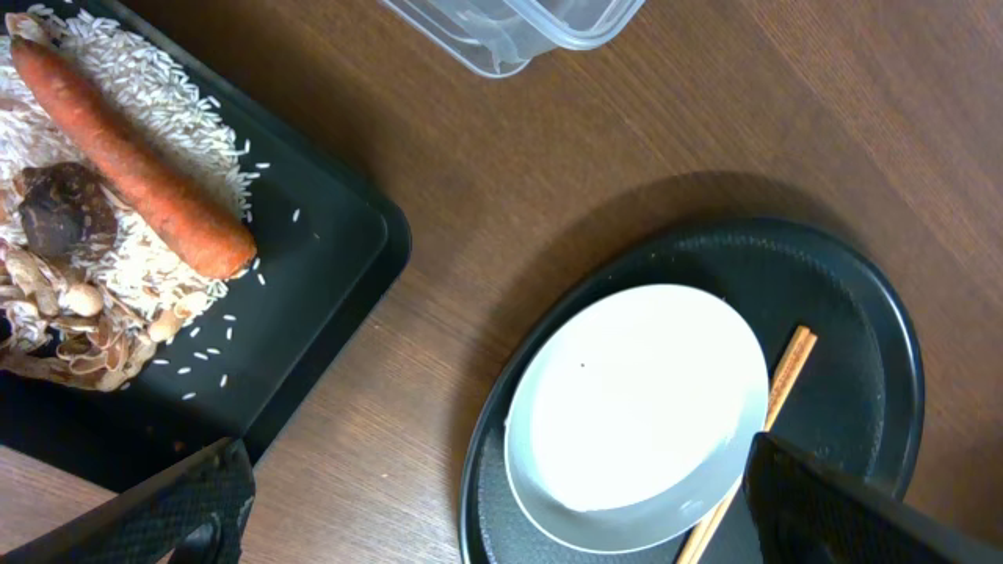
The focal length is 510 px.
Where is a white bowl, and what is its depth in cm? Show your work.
Location: (638, 408)
Opposite edges: (533, 521), (739, 315)
Apparent size = sqrt((739 - 533)^2 + (521 - 315)^2) = 291 px
Actual size: about 19.0 cm
Depth = focal length * actual size / apparent size = 510 * 19.0 / 291 = 33.3 cm
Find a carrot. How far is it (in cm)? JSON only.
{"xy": [199, 229], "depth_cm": 22.6}
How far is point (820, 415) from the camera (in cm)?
38.8
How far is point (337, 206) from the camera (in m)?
0.270
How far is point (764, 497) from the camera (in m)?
0.089
